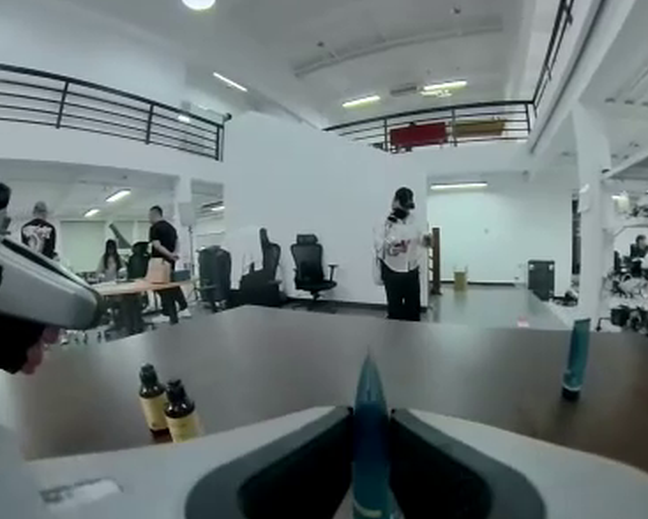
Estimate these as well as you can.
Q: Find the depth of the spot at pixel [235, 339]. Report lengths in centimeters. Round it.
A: I'd estimate 59 centimeters.
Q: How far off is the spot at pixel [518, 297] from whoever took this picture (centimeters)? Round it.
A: I'd say 395 centimeters.
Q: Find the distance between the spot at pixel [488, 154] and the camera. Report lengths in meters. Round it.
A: It's roughly 4.14 meters from the lens.
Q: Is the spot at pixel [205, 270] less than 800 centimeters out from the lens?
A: yes
